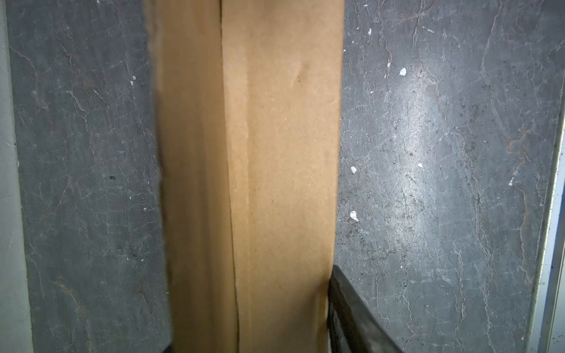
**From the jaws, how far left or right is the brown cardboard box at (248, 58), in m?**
My estimate is 0.011 meters to the left.

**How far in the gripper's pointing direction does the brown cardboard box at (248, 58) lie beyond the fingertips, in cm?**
Still 2.0 centimeters.

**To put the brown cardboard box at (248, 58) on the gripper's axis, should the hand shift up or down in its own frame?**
Move the gripper up.

